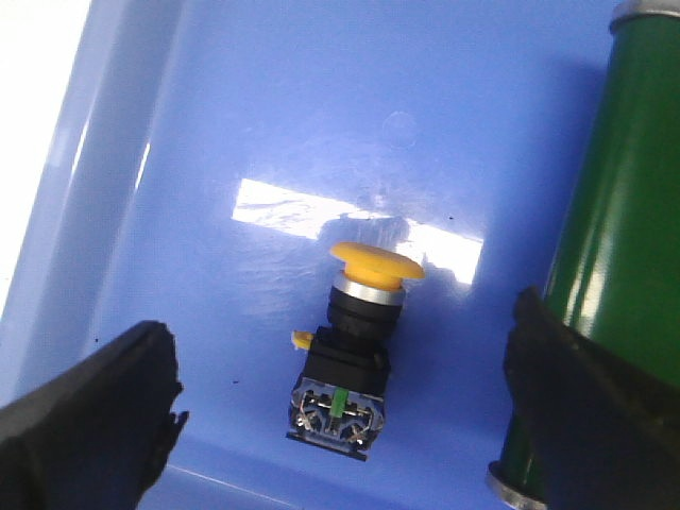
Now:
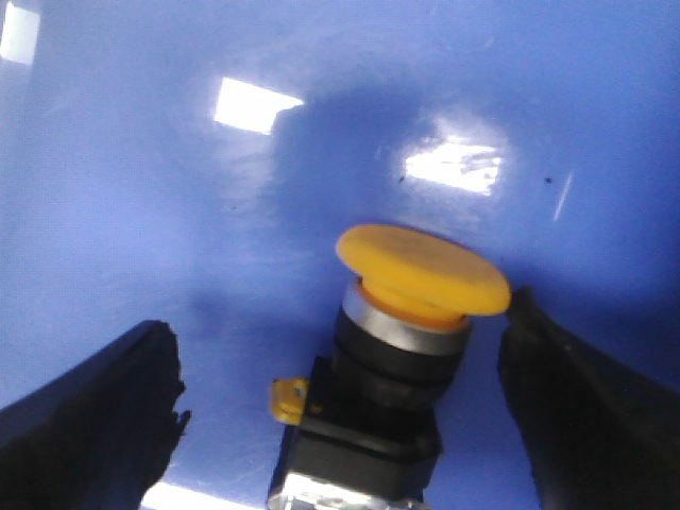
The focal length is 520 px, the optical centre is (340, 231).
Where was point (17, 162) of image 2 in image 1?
[149, 211]
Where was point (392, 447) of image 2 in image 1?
[361, 361]
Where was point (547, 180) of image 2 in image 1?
[451, 218]
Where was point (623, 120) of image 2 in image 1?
[490, 184]
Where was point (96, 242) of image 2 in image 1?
[190, 258]
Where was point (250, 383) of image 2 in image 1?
[278, 344]
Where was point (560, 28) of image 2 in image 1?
[452, 135]
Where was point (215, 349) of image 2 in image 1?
[257, 323]
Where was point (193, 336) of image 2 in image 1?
[244, 315]
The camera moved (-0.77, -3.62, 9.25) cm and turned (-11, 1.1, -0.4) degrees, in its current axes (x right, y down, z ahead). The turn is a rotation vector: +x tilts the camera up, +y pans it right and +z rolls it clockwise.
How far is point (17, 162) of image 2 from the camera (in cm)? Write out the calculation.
In image 1: (149, 211)
Lens distortion: small
Corrected for the turn = (149, 211) rotated by (11, -1.1, 0.4) degrees = (133, 107)
Disparity in x = 133 - 17 = 116 px
Pixels from centre = 133 - 340 = -207 px
Depth = (focal length * move right - pixels from centre * move ahead) / disparity = (520 * (-0.77) - (-207) * 9.25) / 116 = (-400.4 - (-1914.75)) / 116 = 1514.35 / 116 = 13.1 cm
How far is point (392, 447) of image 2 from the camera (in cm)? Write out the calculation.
In image 1: (361, 361)
Lens distortion: small
Corrected for the turn = (361, 361) rotated by (11, -1.1, 0.4) degrees = (350, 259)
Disparity in y = 259 - 447 = -188 px
Pixels from centre = 259 - 231 = 28 px
Depth = (focal length * move down - pixels from centre * move ahead) / disparity = (520 * (-3.62) - 28 * 9.25) / (-188) = (-1882.4 - 259) / (-188) = -2141.4 / (-188) = 11.4 cm
